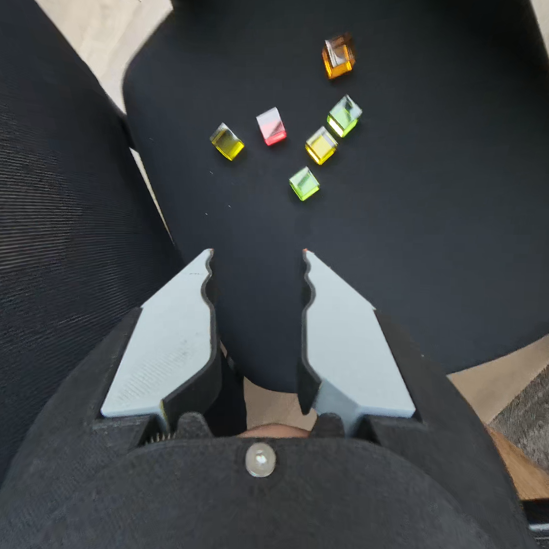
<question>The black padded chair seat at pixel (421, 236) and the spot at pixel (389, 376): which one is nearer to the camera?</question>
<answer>the spot at pixel (389, 376)</answer>
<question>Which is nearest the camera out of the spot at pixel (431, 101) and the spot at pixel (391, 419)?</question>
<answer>the spot at pixel (391, 419)</answer>
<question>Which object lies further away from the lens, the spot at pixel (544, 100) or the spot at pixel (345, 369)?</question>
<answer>the spot at pixel (544, 100)</answer>
